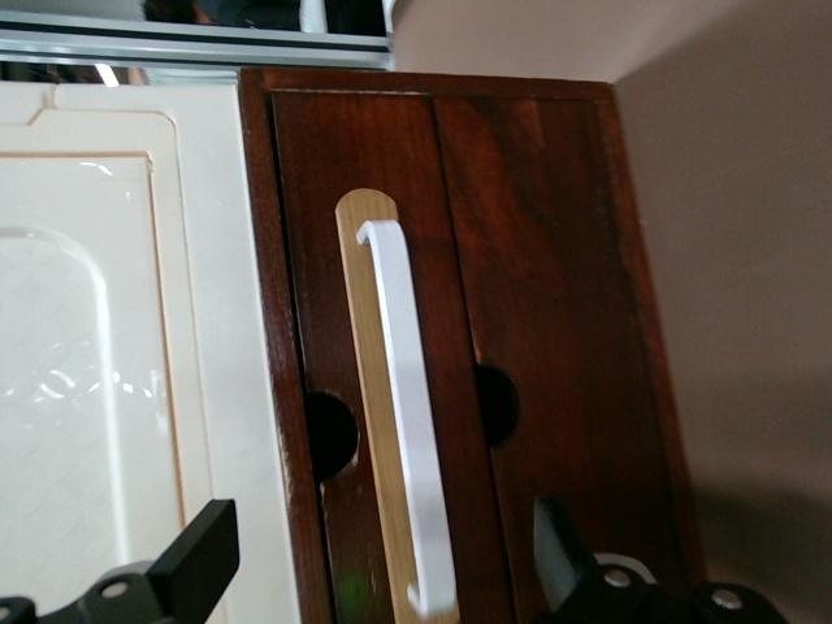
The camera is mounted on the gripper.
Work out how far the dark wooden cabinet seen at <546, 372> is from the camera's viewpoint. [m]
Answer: Its depth is about 0.248 m.
